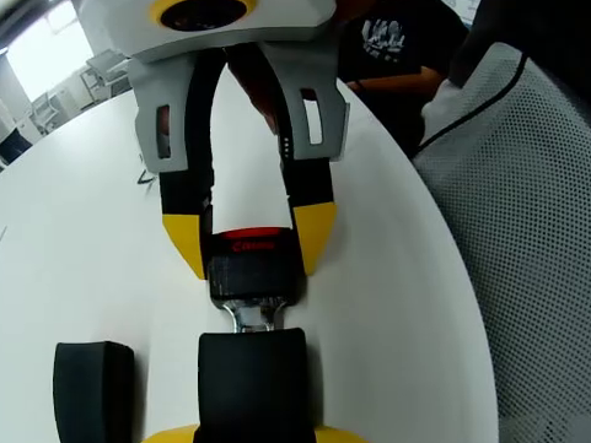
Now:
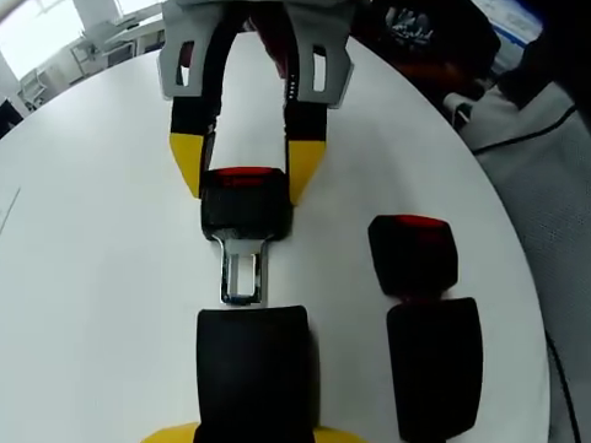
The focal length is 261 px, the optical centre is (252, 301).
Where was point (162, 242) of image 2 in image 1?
[75, 277]
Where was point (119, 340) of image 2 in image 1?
[41, 352]
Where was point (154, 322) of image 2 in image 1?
[60, 340]
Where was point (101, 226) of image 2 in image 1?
[45, 262]
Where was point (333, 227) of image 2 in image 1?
hidden
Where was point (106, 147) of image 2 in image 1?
[63, 192]
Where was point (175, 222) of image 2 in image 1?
[86, 260]
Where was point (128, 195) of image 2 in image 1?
[65, 237]
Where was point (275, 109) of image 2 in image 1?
hidden
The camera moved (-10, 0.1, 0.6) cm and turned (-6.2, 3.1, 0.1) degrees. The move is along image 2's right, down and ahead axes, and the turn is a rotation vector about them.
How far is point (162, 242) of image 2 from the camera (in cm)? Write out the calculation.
In image 1: (75, 277)
Lens distortion: too large to triangulate
Depth by eye: about 16.8 cm
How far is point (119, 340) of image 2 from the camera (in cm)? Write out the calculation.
In image 1: (41, 352)
Lens distortion: too large to triangulate
Depth by eye: about 15.1 cm
